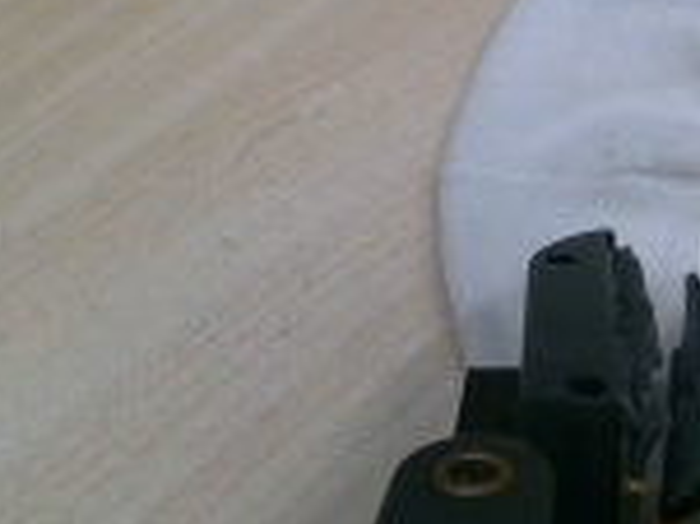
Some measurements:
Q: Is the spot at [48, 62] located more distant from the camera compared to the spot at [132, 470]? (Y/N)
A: Y
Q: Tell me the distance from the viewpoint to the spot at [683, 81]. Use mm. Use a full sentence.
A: As far as I can tell, the spot at [683, 81] is 117 millimeters from the camera.
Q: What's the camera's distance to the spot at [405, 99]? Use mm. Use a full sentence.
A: The scene depth at the spot at [405, 99] is 132 millimeters.
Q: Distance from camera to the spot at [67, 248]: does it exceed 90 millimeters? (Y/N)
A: Y
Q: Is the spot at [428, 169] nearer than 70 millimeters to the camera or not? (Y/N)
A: N
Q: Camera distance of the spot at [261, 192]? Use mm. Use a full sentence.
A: In this image, the depth of the spot at [261, 192] is roughly 127 millimeters.
